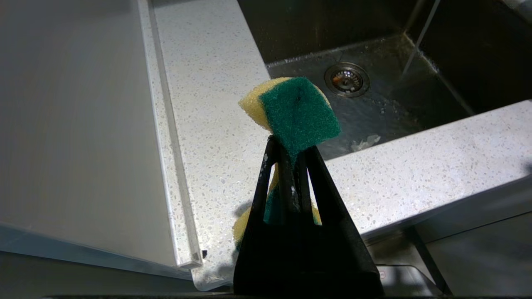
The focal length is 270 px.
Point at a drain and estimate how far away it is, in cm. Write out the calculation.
Position in the image: (346, 76)
Edges: (325, 79), (368, 79)
Size in the image = 368 − 325 = 43 px
Physical size ≈ 11.6 cm
Depth = focal length × physical size ÷ size in the image = 270 × 11.6 ÷ 43 = 72.8 cm
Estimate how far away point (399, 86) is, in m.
0.700
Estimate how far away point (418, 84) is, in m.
0.702
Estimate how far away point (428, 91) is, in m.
0.692
